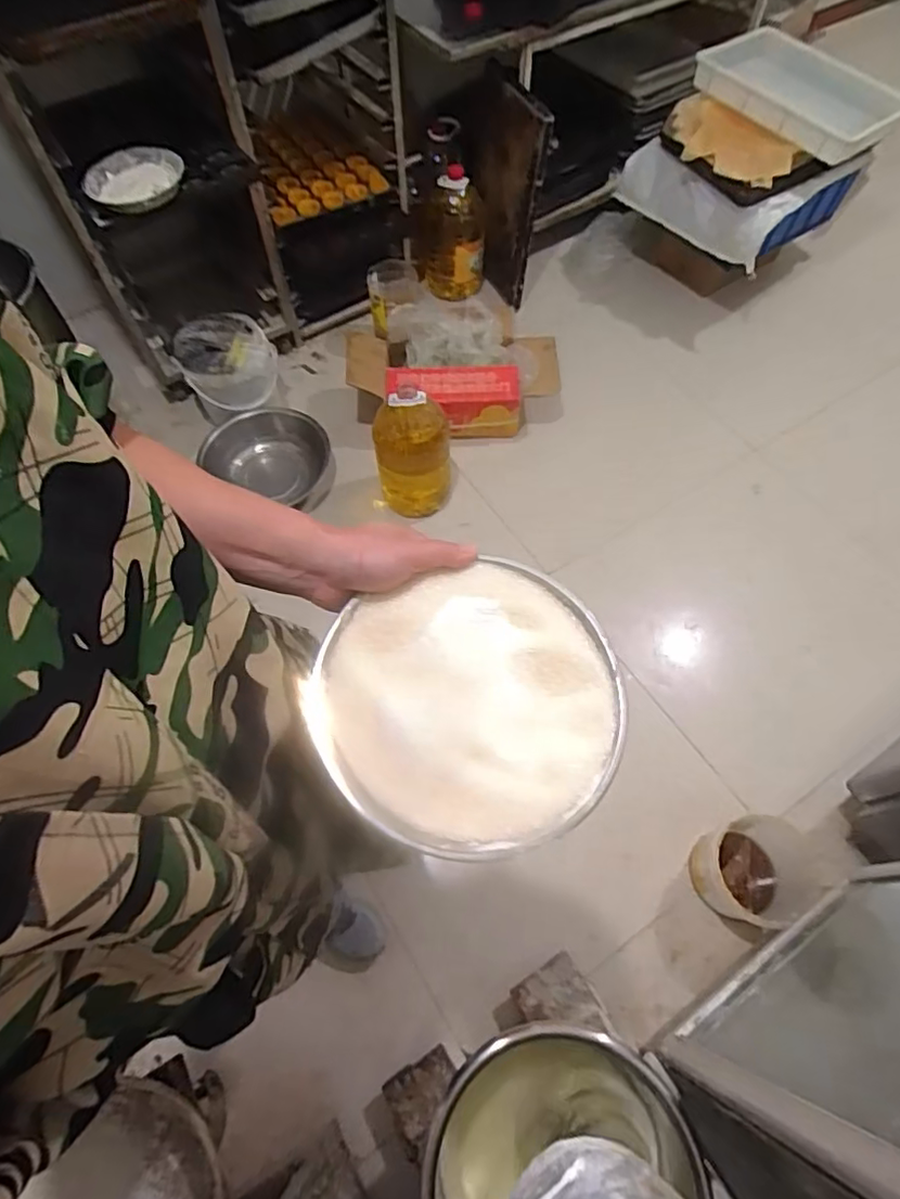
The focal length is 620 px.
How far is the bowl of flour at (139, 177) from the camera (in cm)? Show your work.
Endpoints: (81, 181), (184, 171)
Physical span ≈ 25.0 cm
Apparent span = √((184 − 81)² + (181 − 171)²) = 103 px
Depth = focal length × physical span / apparent span = 620 × 25.0 / 103 = 150.5 cm
